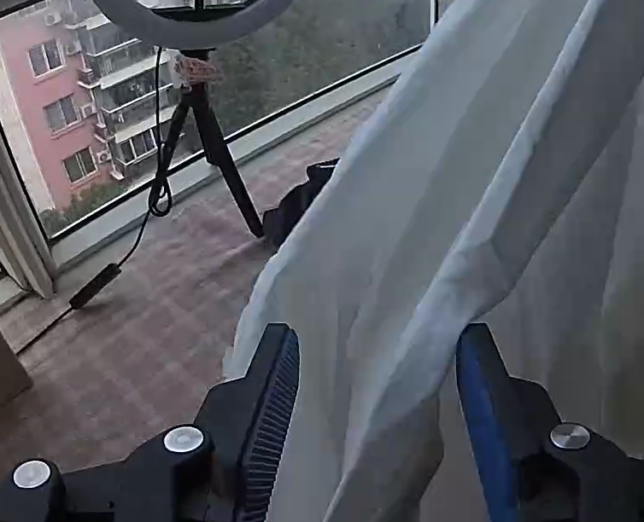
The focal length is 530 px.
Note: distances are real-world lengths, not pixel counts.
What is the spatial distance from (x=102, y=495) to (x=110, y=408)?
0.407 m

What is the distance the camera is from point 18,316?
53.6cm

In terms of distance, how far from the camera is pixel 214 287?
0.546 m

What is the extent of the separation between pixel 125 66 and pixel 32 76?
123 millimetres

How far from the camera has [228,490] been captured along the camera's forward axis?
7.6 centimetres

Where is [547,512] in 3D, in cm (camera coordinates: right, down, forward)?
(3.2, 3.9, 6.7)

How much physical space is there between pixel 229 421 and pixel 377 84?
0.863 m

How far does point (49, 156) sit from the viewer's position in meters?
0.561

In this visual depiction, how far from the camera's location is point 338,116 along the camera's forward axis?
32.29 inches

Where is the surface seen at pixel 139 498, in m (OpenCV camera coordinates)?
(-0.028, 0.036, 0.070)

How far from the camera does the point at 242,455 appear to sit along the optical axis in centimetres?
8.2

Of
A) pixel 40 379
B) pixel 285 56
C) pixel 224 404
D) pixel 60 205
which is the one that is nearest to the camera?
pixel 224 404

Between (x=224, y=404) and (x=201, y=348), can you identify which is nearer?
(x=224, y=404)

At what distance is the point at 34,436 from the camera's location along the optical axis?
41.5 cm

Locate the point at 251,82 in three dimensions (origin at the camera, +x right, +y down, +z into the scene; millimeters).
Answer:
(-107, -259, 735)

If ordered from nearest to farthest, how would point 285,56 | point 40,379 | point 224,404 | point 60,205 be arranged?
point 224,404 < point 40,379 < point 60,205 < point 285,56

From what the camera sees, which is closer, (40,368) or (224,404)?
(224,404)

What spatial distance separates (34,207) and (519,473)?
636mm

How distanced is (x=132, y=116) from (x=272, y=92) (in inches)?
9.32

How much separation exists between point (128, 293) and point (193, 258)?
3.35 inches

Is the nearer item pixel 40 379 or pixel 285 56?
pixel 40 379

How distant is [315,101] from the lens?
2.695 ft

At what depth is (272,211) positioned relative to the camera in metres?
0.584
